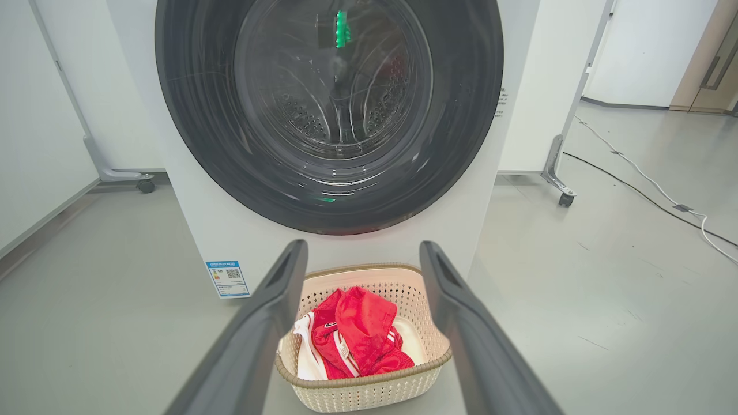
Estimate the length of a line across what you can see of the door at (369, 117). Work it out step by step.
Physical span: about 45.6 cm
Edges: (172, 117), (489, 117)
Span in pixels = 489 - 172 = 317 px
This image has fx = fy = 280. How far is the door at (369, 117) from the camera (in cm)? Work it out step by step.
Distance = focal length * physical span / span in pixels = 280 * 45.6 / 317 = 40.3 cm
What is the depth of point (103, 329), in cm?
57.1
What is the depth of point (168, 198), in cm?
104.0
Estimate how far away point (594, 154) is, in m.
1.567
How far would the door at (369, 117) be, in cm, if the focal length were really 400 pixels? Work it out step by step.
Distance = focal length * physical span / span in pixels = 400 * 45.6 / 317 = 57.5 cm
